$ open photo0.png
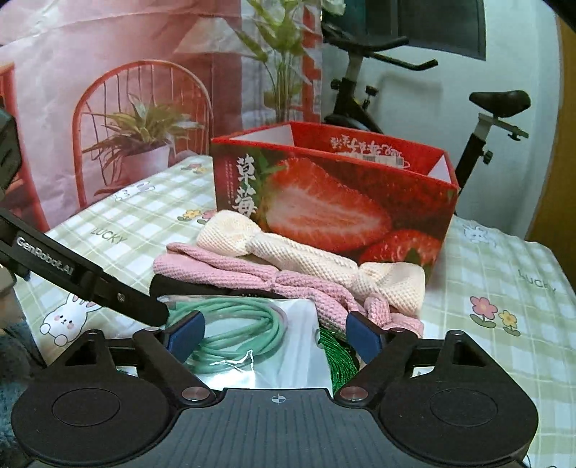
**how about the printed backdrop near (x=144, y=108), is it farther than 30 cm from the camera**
Yes

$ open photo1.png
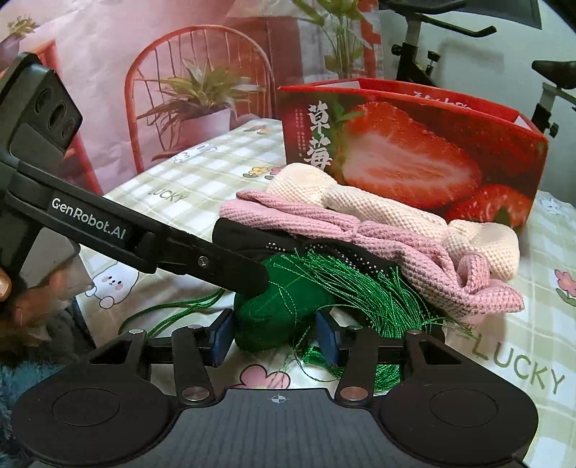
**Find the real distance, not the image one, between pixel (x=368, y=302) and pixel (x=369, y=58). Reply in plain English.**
My estimate is 101.4 cm.

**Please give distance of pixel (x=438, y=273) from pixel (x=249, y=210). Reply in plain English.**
They're about 17.0 cm apart.

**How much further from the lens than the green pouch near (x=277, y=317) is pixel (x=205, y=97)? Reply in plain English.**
by 44.4 cm

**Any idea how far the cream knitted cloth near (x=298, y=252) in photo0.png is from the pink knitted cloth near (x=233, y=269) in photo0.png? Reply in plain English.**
Just about 6.9 cm.

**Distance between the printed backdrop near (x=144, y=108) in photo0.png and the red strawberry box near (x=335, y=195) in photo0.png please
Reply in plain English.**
Around 58.6 cm, point to point.

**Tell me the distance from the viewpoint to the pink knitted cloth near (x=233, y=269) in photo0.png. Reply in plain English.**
It's roughly 25.9 cm from the lens.

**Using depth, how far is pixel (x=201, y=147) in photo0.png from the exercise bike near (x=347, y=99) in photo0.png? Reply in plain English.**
roughly 68.5 cm

